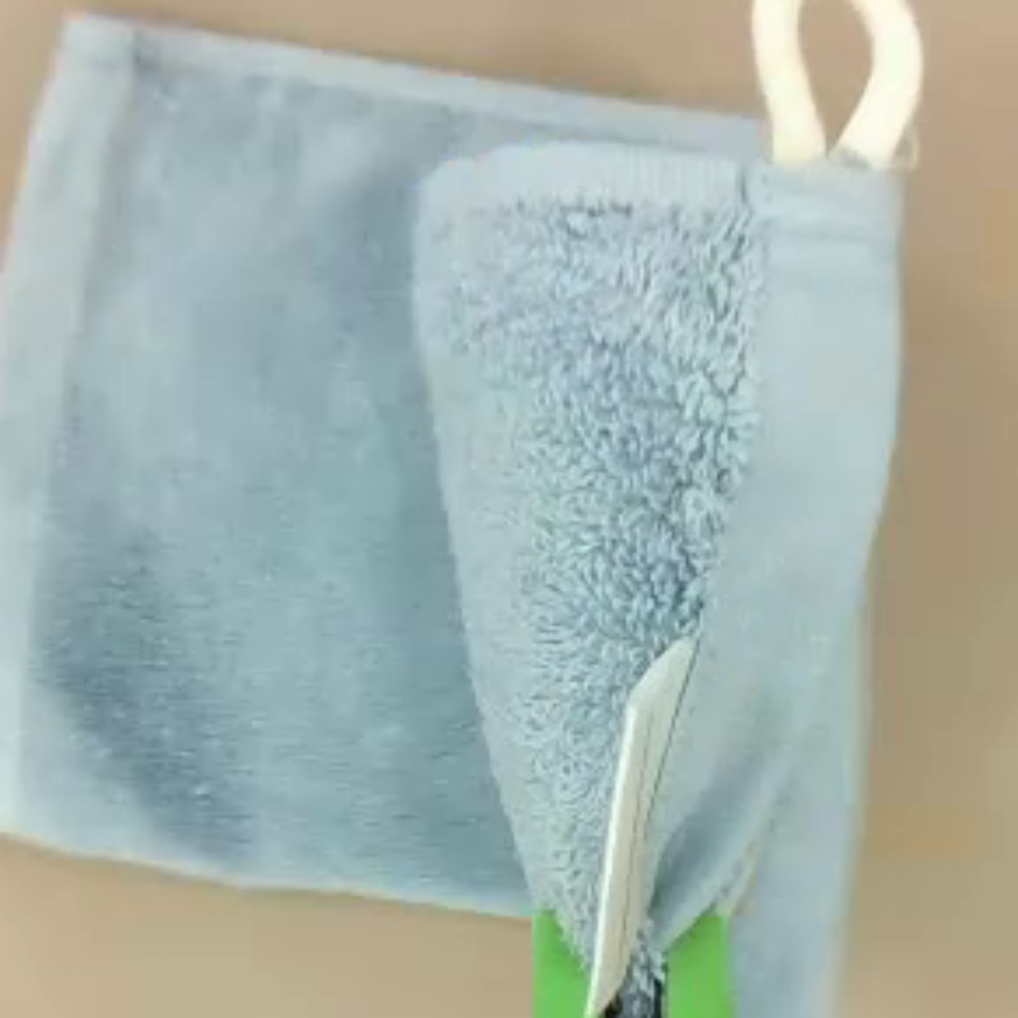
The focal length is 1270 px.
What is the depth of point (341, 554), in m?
0.266
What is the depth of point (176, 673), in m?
0.269
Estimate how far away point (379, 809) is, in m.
0.279
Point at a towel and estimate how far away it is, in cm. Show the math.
Location: (320, 425)
Edge pixels: (375, 895), (503, 87)
Apparent size = √((503 - 375)² + (895 - 87)²) = 818 px
True size ≈ 18.0 cm
Depth = focal length · true size / apparent size = 1270 · 18.0 / 818 = 27.9 cm
